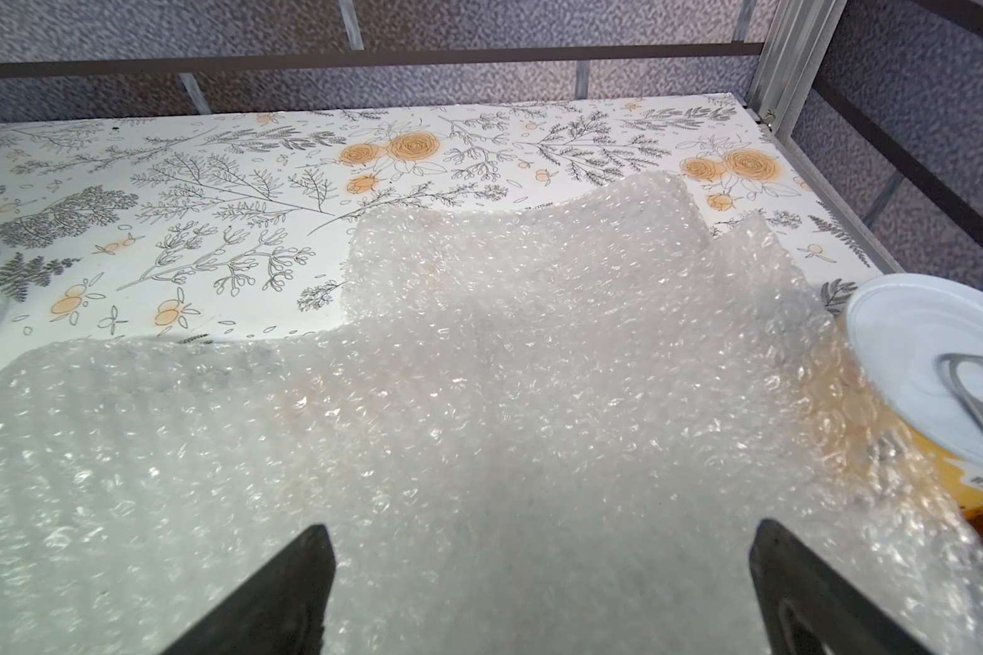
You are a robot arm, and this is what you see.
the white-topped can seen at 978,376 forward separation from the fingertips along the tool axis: 0.054 m
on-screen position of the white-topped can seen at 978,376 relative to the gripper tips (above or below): above
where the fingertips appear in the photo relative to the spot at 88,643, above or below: above
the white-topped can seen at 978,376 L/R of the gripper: right
